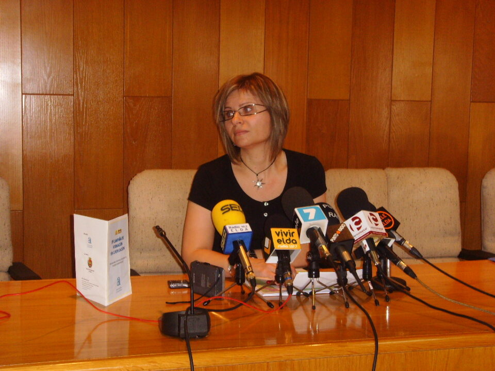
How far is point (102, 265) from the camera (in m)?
2.071
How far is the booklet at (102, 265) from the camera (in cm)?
213.1
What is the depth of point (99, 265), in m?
2.071
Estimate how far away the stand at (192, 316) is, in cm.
194.0
